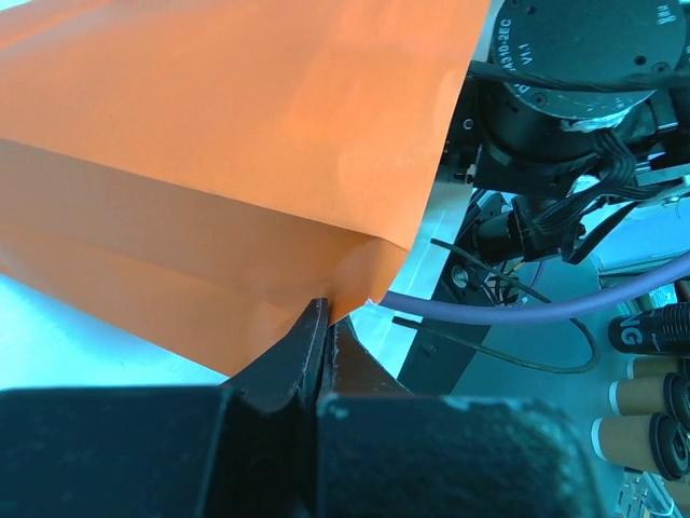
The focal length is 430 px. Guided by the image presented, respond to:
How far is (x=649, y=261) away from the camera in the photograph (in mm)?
750

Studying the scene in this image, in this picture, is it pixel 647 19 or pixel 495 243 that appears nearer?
pixel 647 19

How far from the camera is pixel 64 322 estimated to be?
0.968 feet

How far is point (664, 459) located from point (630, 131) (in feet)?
1.94

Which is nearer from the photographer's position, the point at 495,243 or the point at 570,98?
the point at 570,98

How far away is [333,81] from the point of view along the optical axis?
15.9 cm

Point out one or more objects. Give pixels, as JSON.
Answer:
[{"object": "orange bag", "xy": [216, 162]}]

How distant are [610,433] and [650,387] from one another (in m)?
0.10

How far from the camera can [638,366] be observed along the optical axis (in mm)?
730

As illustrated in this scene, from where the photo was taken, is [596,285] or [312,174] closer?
[312,174]

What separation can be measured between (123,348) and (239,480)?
31.2 centimetres

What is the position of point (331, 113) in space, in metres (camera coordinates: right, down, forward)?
(-0.004, -0.054, 0.152)

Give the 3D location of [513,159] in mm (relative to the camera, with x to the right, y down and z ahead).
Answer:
(77, -47, 191)

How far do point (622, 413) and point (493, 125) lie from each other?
70.3 cm

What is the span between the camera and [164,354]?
32.8cm

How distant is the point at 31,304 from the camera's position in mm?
287

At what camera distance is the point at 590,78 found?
0.446 ft

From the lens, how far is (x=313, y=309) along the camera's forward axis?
5.27 inches
